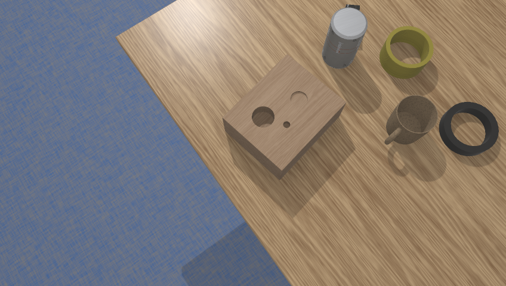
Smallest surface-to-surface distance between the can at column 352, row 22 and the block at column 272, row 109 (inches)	2.7
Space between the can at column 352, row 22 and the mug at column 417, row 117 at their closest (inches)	5.1
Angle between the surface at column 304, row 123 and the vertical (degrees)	90
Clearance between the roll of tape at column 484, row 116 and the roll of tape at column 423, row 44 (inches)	3.7
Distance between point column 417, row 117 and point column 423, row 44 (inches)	5.9
